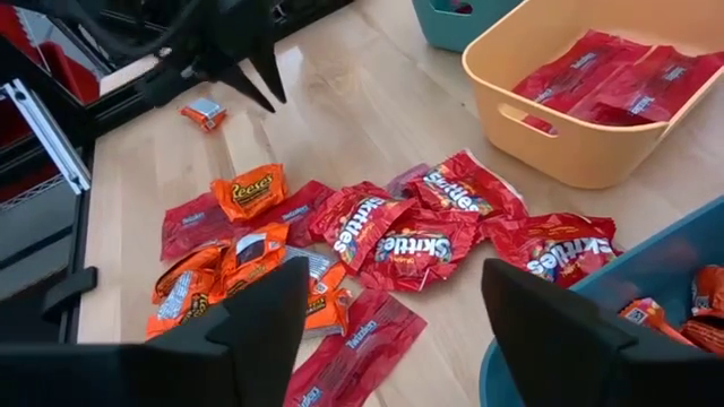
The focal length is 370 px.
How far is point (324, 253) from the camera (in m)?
0.305
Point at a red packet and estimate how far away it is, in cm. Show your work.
Location: (343, 372)
Opposite edges: (325, 339), (378, 384)
Apparent size = sqrt((378 - 325)^2 + (384 - 339)^2) = 70 px
True size: about 4.7 cm
Distance from the camera = focal length * true size / apparent size = 370 * 4.7 / 70 = 24.8 cm
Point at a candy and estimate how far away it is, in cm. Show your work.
Location: (247, 193)
Opposite edges: (220, 203), (284, 183)
Apparent size = sqrt((284 - 220)^2 + (203 - 183)^2) = 67 px
True size: about 6.1 cm
Distance from the camera = focal length * true size / apparent size = 370 * 6.1 / 67 = 33.7 cm
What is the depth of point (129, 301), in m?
0.338
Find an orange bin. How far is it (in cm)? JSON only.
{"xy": [592, 154], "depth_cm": 23.2}
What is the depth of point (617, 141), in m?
0.213
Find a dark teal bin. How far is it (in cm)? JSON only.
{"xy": [652, 271], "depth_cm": 19.0}
